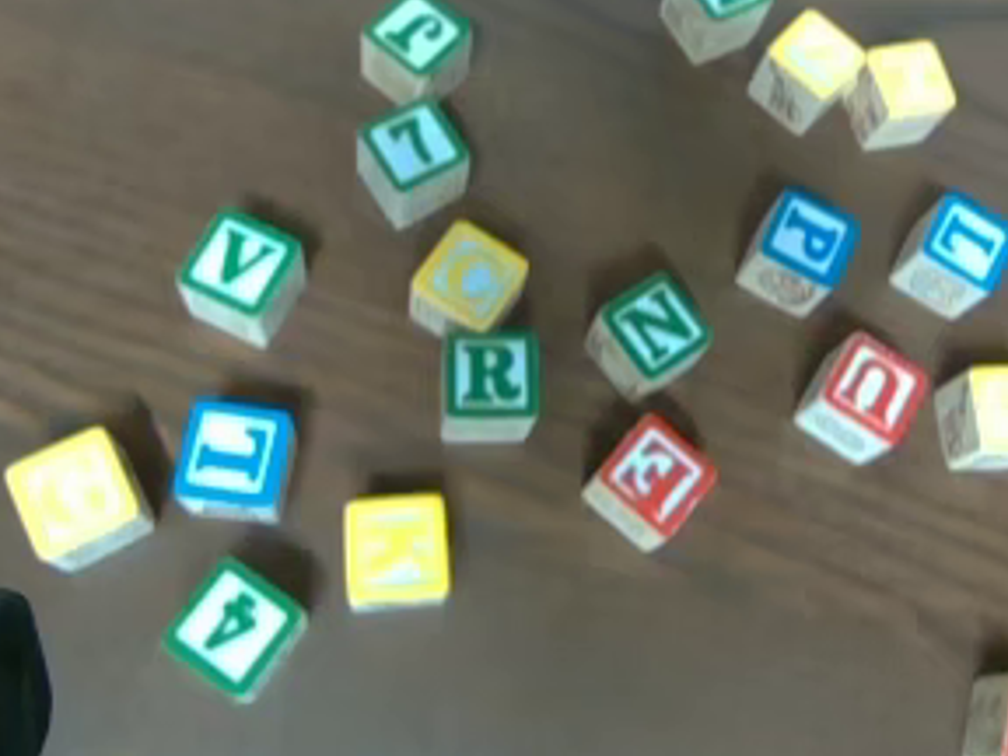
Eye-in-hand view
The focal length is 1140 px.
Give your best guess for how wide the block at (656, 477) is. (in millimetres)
Probably around 31 mm.

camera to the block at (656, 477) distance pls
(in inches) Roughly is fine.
It's about 14 in away.

